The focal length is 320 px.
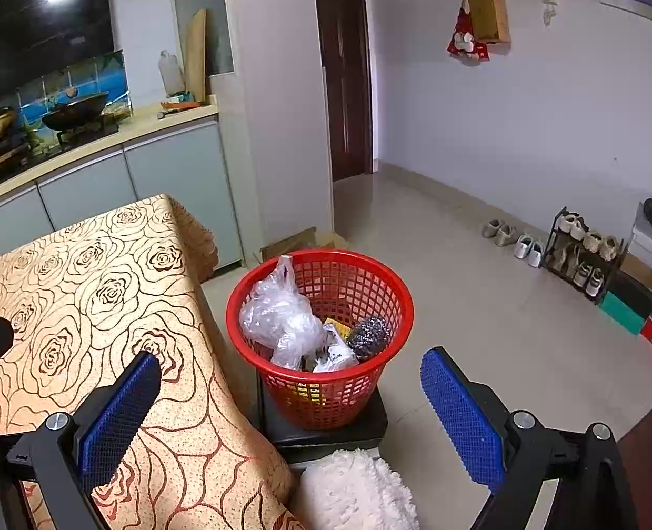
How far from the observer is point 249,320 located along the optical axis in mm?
335

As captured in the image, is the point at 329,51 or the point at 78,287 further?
the point at 329,51

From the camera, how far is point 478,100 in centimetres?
157.0

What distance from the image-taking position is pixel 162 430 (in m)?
0.220

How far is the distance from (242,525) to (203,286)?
1366 millimetres

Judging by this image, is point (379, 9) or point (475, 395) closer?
point (475, 395)

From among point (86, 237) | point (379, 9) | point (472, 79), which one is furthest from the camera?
point (379, 9)

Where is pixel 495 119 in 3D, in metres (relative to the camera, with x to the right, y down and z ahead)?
(0.991, -0.819, 1.539)

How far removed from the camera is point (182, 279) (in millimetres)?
386

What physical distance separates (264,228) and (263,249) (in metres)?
0.086

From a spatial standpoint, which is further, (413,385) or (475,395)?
(413,385)

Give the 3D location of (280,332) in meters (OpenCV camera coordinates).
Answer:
(-0.048, 0.072, 0.337)

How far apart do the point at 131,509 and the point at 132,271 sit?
0.332 metres

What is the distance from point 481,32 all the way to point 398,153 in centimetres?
117.4

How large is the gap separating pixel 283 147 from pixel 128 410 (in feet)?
3.518

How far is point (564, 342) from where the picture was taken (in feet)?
3.428

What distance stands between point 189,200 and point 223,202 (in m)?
0.151

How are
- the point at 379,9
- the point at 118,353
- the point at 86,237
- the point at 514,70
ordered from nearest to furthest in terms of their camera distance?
the point at 118,353 < the point at 86,237 < the point at 514,70 < the point at 379,9

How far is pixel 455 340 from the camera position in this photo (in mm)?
1128

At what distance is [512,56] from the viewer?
4.088 feet

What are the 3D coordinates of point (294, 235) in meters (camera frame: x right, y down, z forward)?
(-0.123, -0.118, 1.264)

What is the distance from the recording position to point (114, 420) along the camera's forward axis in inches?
2.59

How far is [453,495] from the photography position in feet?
2.215
